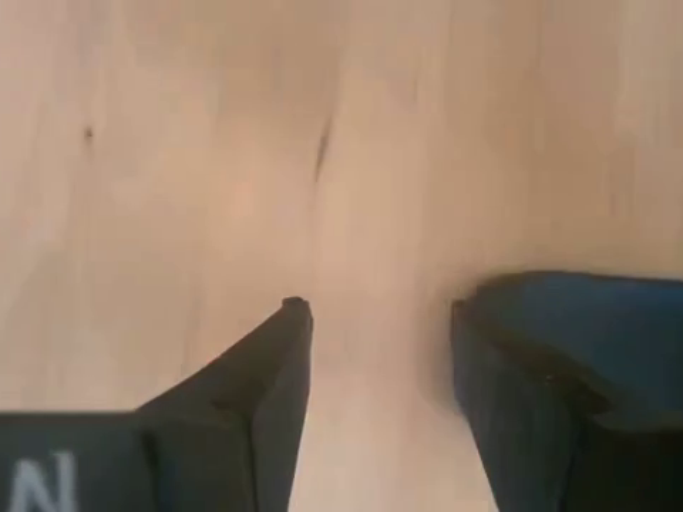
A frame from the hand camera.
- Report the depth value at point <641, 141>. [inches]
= 9.0
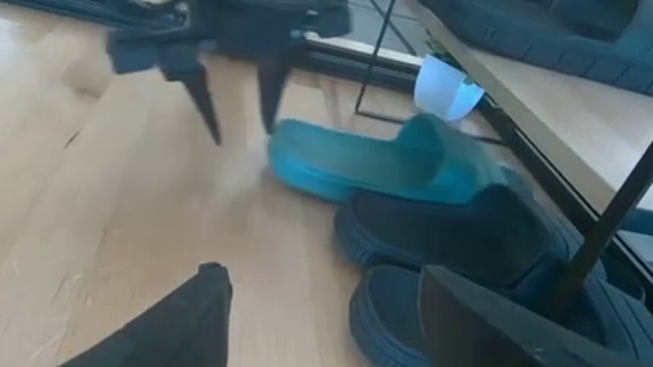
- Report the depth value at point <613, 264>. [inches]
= 17.5
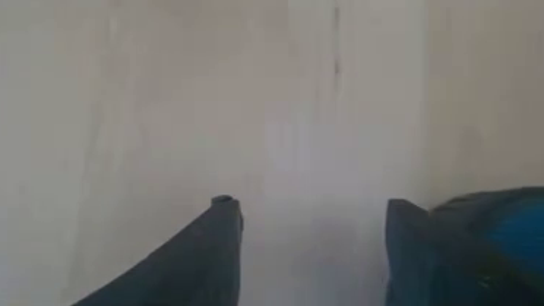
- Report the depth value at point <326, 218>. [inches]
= 5.2
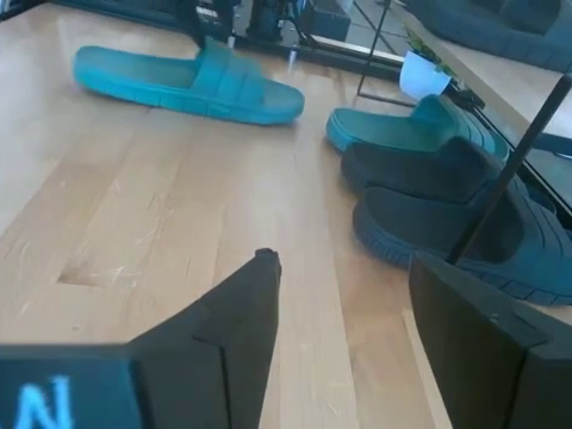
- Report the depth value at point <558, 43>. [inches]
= 14.8
